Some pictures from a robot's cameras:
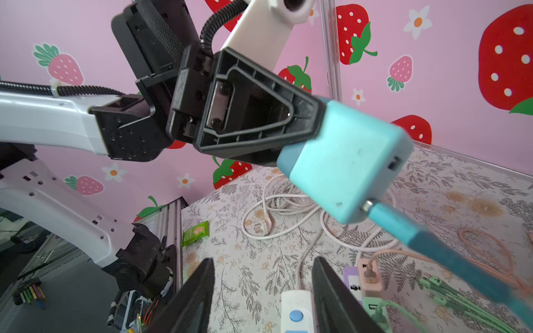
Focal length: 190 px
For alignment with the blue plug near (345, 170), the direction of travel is right.
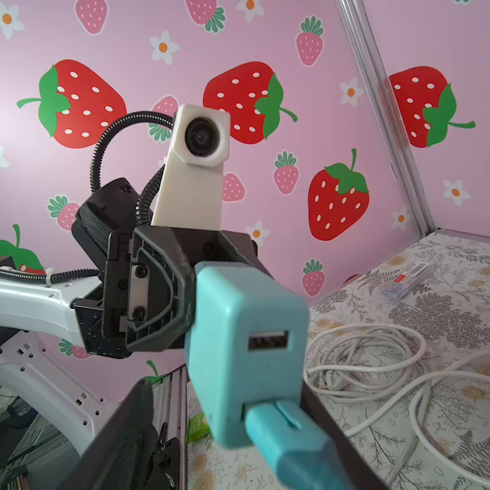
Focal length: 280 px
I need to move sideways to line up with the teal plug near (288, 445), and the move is 1.6 centimeters right.
